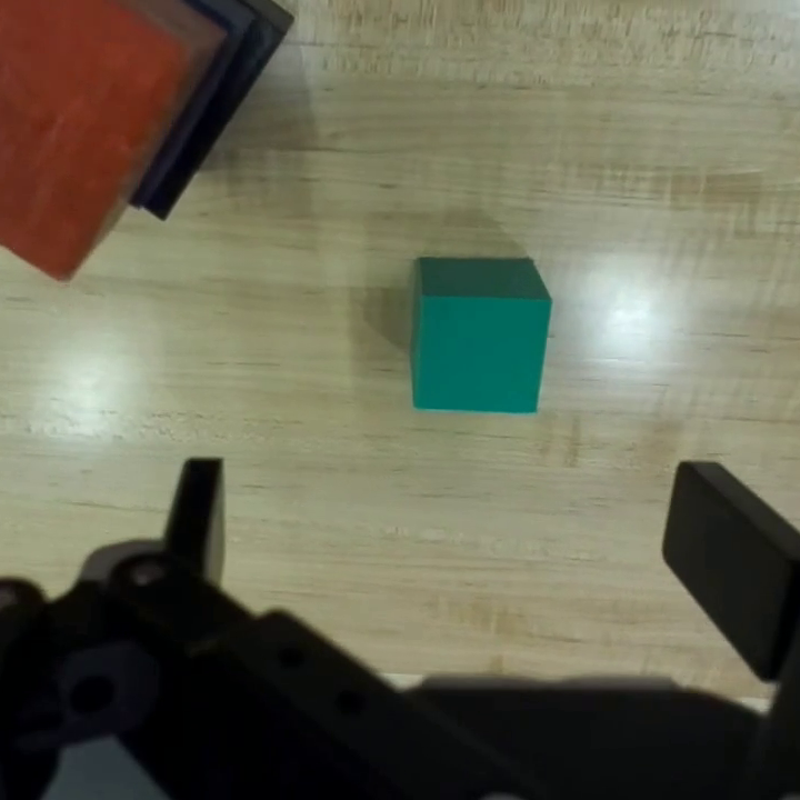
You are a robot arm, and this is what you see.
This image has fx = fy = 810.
how far the green cube located at <480, 349> from the red cube located at <16, 123>
Use cm. Tell me briefly.
Answer:
18.7 cm or so.
Can you estimate how wide the green cube located at <480, 349> actually is, in cm? Tell me briefly.
Answer:
Close to 4.6 cm.
Report the depth value at the green cube located at <480, 349>. Use cm. Tell me briefly.
Answer:
It's roughly 28.6 cm from the lens.
How far from the camera would you say the red cube located at <16, 123> is, in cm? Tell me briefly.
Answer:
14.0 cm from the camera.
